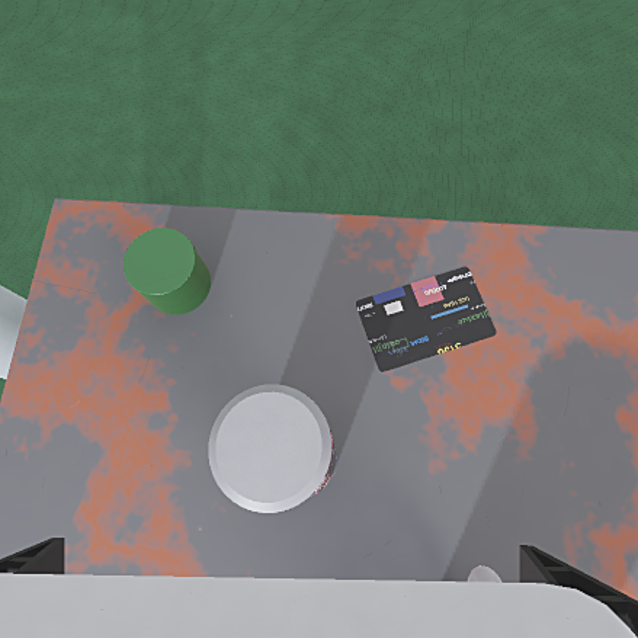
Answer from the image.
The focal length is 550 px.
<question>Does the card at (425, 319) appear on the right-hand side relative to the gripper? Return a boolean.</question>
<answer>True</answer>
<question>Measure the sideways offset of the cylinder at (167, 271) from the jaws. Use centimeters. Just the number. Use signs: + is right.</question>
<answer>-9.8</answer>
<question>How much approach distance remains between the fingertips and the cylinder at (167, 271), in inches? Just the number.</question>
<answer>8.9</answer>
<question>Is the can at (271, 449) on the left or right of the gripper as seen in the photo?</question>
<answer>left</answer>
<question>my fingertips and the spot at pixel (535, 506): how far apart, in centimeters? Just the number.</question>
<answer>26.9</answer>
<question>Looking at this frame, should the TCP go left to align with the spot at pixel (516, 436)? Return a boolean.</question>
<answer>False</answer>
